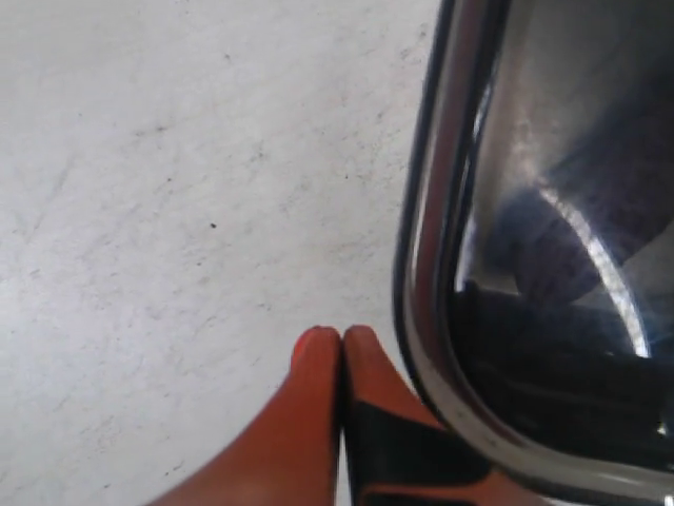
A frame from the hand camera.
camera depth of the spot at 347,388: 97 millimetres
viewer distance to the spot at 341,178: 163 millimetres
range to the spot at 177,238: 167 millimetres
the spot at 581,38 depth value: 153 millimetres
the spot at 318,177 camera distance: 163 millimetres
